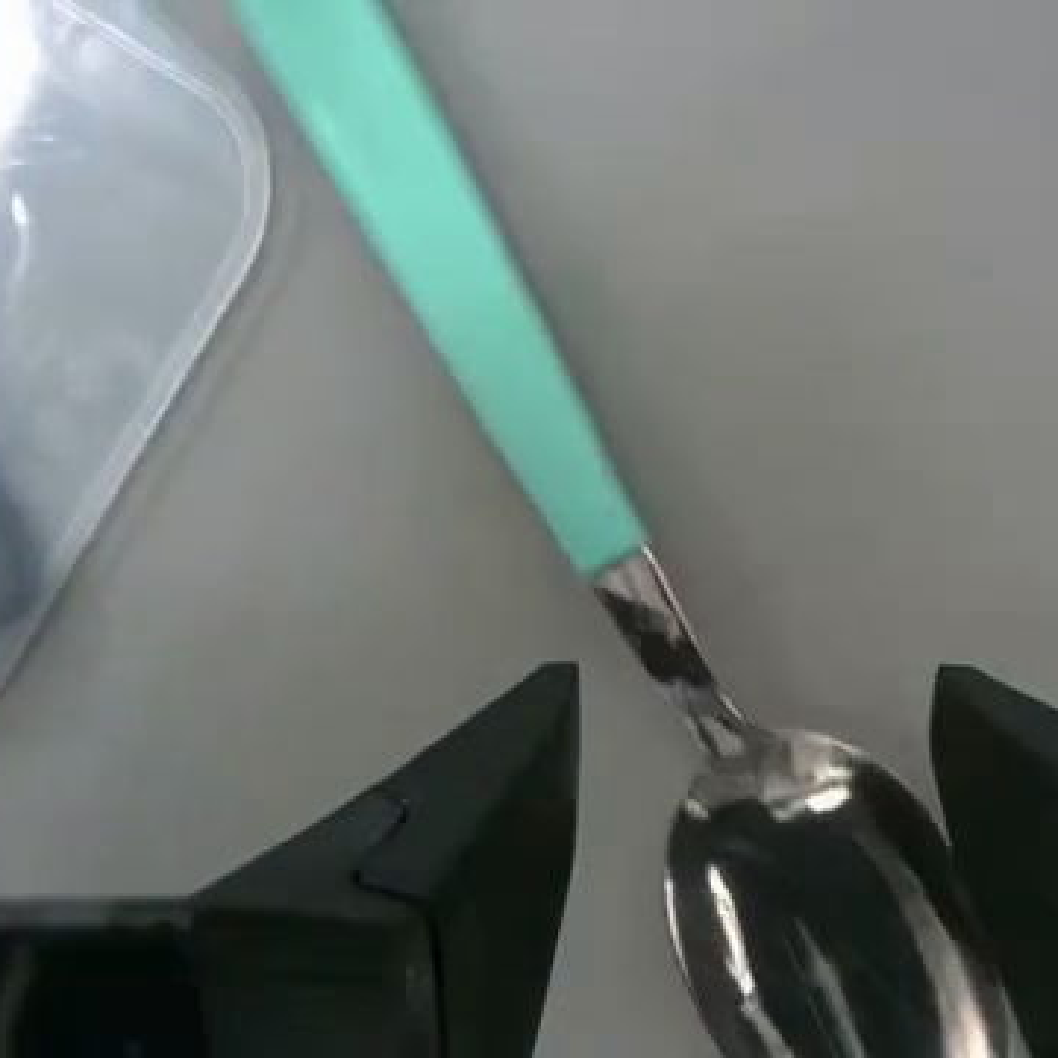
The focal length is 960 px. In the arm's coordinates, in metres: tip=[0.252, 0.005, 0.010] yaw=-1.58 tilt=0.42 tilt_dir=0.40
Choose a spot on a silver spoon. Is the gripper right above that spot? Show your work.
Silver spoon: pixel (824, 936)
Spot straight below the gripper: (772, 686)
Gap right in the image ≈ 0.007 m
Gap up in the image ≈ -0.027 m
Image right, in the arm's axes = (cos(yaw), sin(yaw)) = (cos(-1.58), sin(-1.58)) = (-0.009, -1.000)
Image up, in the arm's axes = (-sin(yaw), cos(yaw)) = (1.000, -0.009)
Move = gap right × image right + gap up × image up = 0.007 × (-0.009, -1.000) + (-0.027) × (1.000, -0.009) = (-0.027, -0.007) m
Target = tip + move = (0.252, 0.005) + (-0.027, -0.007) = (0.225, -0.002) m
Length of the move = √((-0.027)² + (-0.007)²) = 0.028 m
Lined up (within 0.02 m)? 0.028 ≥ 0.02, so no
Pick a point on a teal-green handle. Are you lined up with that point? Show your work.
Teal-green handle: pixel (333, 57)
Spot straight below the gripper: (772, 686)
Gap right in the image ≈ -0.057 m
Gap up in the image ≈ 0.084 m
Image right, in the arm's axes = (cos(yaw), sin(yaw)) = (cos(-1.58), sin(-1.58)) = (-0.009, -1.000)
Image up, in the arm's axes = (-sin(yaw), cos(yaw)) = (1.000, -0.009)
Move = gap right × image right + gap up × image up = -0.057 × (-0.009, -1.000) + 0.084 × (1.000, -0.009) = (0.085, 0.056) m
Target = tip + move = (0.252, 0.005) + (0.085, 0.056) = (0.337, 0.061) m
Length of the move = √(0.085² + 0.056²) = 0.102 m
Lined up (within 0.02 m)? 0.102 ≥ 0.02, so no
